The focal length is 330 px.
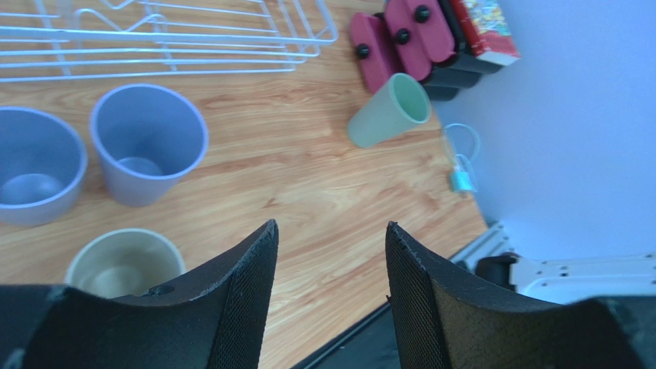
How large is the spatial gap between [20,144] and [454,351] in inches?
14.34

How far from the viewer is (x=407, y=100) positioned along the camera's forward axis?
567mm

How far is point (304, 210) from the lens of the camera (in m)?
0.492

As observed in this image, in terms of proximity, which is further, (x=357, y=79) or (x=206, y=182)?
(x=357, y=79)

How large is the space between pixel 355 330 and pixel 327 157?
269 millimetres

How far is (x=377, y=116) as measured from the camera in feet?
1.734

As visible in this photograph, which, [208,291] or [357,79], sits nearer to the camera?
[208,291]

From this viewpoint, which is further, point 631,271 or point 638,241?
point 638,241

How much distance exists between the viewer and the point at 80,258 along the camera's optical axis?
24.1cm

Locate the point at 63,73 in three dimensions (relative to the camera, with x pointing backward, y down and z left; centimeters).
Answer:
(-36.3, -12.7, 29.7)

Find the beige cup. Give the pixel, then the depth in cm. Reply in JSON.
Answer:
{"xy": [123, 265], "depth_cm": 33.5}

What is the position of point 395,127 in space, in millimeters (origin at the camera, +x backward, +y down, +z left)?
(-526, -95, -99)

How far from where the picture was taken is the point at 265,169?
477 millimetres

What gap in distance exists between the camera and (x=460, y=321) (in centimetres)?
6.2

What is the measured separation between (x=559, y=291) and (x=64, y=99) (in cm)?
63.5

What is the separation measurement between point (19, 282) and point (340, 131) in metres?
0.454

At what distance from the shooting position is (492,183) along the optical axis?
0.795m

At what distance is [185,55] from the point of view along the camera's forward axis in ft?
1.501
